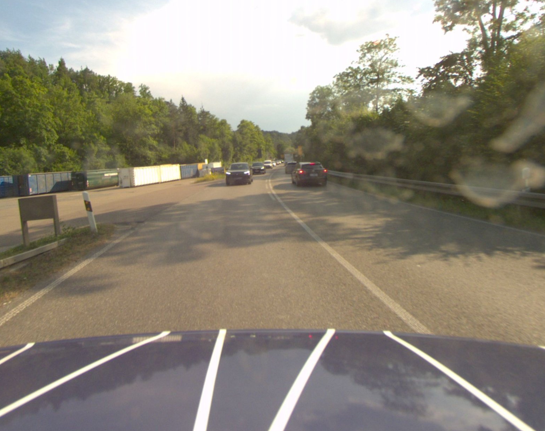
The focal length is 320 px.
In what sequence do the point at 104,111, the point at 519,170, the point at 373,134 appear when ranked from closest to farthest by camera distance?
1. the point at 519,170
2. the point at 373,134
3. the point at 104,111

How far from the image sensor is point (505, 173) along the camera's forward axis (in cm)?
1012

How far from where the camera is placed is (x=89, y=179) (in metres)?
38.3

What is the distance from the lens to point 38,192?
34789mm

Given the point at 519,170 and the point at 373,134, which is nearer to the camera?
the point at 519,170

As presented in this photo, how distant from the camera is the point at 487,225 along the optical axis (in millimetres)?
8788

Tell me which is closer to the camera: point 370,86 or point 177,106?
point 370,86

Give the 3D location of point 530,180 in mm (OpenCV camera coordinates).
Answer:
(6631, -1012, 9553)

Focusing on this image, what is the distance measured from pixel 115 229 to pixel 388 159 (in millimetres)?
14379

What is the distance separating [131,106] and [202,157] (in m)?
17.7

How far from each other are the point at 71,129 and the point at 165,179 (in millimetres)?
25426

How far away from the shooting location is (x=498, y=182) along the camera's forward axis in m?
10.7

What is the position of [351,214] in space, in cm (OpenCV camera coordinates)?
(228, -10, 1035)

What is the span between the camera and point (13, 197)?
109 ft

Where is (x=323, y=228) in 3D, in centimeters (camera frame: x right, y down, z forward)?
(116, 27, 834)

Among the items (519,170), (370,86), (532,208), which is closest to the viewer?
(532,208)

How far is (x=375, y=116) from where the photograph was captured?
2152 centimetres

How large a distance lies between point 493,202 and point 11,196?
151ft

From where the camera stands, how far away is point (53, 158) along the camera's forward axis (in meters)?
49.4

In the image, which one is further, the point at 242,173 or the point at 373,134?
the point at 242,173

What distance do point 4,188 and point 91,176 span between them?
9.68m

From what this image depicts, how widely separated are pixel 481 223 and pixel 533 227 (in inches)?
42.1

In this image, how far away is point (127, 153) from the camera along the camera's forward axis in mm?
63611
